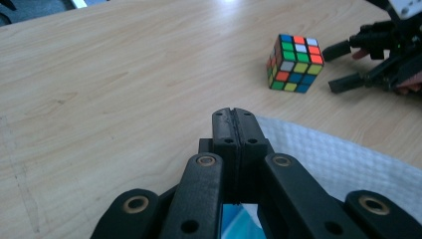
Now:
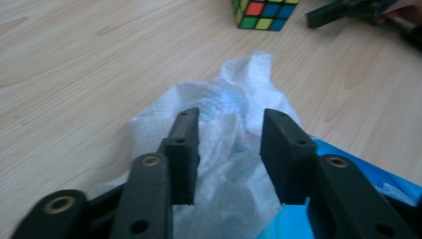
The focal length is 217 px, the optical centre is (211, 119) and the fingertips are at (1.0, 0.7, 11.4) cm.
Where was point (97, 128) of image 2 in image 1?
[155, 148]
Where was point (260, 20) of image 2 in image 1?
[287, 84]
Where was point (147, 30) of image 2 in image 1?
[201, 85]
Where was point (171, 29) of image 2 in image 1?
[218, 85]
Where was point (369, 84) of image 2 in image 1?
[389, 145]
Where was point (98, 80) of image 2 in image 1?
[162, 115]
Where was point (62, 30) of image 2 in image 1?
[146, 81]
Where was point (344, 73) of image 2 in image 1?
[363, 132]
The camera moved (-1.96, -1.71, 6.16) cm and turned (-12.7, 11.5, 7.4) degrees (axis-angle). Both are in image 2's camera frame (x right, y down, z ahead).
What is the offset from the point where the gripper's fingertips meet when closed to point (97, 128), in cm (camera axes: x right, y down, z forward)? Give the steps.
Same point in image 1: (155, 148)
Lens distortion: small
Corrected for the turn = (155, 148) rotated by (12.7, -11.5, -7.4) degrees = (107, 110)
Shift in y = 110 - 128 = -18 px
Pixels from centre = 110 - 119 = -9 px
Depth = (focal length * move down - pixels from centre * move ahead) / shift = (217 * (-1.71) - (-9) * 6.16) / (-18) = (-371.07 - (-55.44)) / (-18) = -315.63 / (-18) = 17.5 cm
Right of the camera = (x - centre x) * depth / focal length = (97 - 211) * 17.5 / 217 = -9.2 cm
Down from the camera = (y - centre y) * depth / focal length = (128 - 119) * 17.5 / 217 = 0.7 cm
From the fingertips = (right, down, depth) - fingertips = (-9.2, 0.7, 17.5) - (1.0, 0.7, 11.4) = (-10.2, 0.0, 6.1) cm
Between the fingers? no
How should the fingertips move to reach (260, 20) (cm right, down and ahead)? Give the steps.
Same point in image 1: (287, 84)
Lens distortion: small
Corrected for the turn = (287, 84) rotated by (12.7, -11.5, -7.4) degrees = (236, 28)
Shift in x = 236 - 260 = -24 px
Pixels from centre = 236 - 211 = 25 px
Depth = (focal length * move right - pixels from centre * move ahead) / shift = (217 * (-1.96) - 25 * 6.16) / (-24) = (-425.32 - 154) / (-24) = -579.32 / (-24) = 24.1 cm
Right of the camera = (x - centre x) * depth / focal length = (260 - 211) * 24.1 / 217 = 5.4 cm
Down from the camera = (y - centre y) * depth / focal length = (20 - 119) * 24.1 / 217 = -11.0 cm
From the fingertips = (right, down, depth) - fingertips = (5.4, -11.0, 24.1) - (1.0, 0.7, 11.4) = (4.4, -11.7, 12.7) cm
Between the fingers? no
